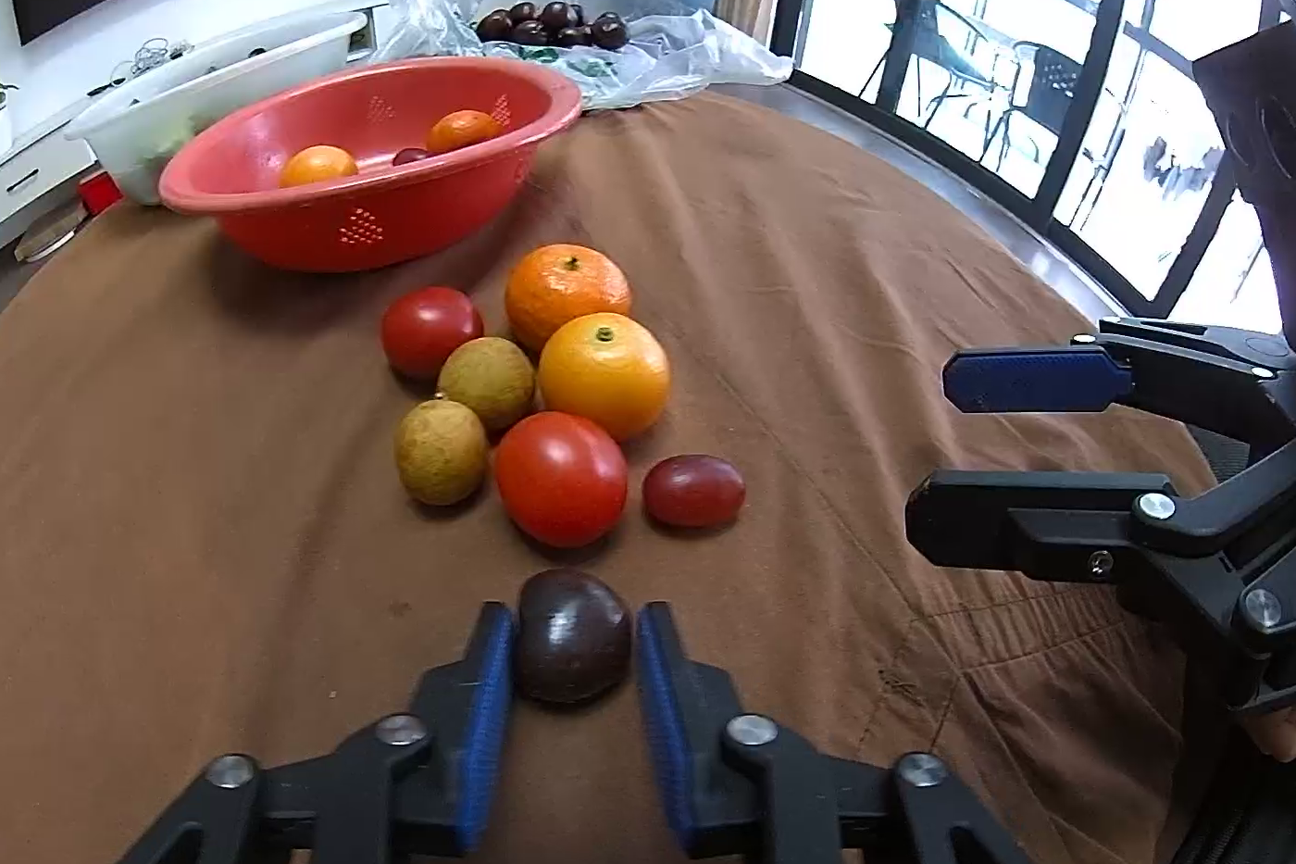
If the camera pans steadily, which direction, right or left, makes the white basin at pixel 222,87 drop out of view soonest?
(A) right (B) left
(A) right
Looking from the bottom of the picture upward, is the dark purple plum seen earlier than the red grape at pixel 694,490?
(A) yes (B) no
(A) yes
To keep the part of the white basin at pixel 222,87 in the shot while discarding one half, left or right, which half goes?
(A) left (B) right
(B) right
